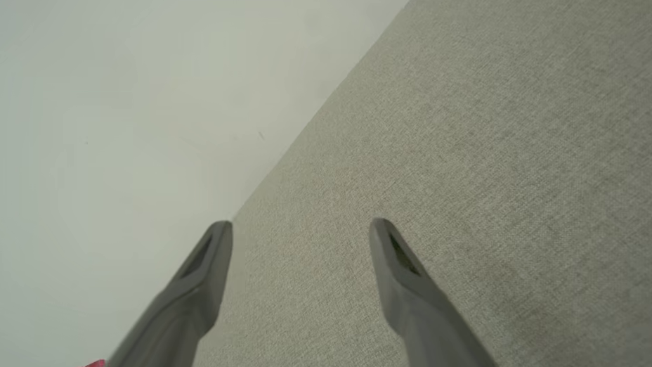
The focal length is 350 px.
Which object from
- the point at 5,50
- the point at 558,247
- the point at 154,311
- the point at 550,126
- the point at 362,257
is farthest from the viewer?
the point at 5,50

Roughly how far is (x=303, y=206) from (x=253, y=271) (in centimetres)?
8.3

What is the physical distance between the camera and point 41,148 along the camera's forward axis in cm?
60.7

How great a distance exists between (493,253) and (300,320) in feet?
0.457

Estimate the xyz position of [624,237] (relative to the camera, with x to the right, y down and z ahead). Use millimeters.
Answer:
(113, 20, 129)

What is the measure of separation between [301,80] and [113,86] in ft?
1.048

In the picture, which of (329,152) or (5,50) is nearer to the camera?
(329,152)

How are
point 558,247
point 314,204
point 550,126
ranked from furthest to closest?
point 314,204
point 550,126
point 558,247

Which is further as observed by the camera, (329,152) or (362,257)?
(329,152)

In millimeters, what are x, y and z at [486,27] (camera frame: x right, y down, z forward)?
(112, -109, 256)

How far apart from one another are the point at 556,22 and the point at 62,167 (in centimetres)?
75.8

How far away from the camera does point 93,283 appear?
75.9 centimetres

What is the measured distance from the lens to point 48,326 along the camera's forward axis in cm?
79.7

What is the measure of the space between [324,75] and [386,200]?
0.447m

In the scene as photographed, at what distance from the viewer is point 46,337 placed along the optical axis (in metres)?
0.813

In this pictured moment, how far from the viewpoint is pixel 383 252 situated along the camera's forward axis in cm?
9.5

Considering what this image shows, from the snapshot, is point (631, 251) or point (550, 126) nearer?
point (631, 251)

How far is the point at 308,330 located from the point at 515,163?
16.1cm

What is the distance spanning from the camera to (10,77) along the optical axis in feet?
1.784

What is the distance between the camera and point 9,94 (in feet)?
1.821

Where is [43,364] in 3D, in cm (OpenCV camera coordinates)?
(-79.0, 50.1, 85.6)

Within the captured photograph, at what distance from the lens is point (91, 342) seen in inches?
33.14

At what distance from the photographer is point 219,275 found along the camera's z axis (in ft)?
0.298
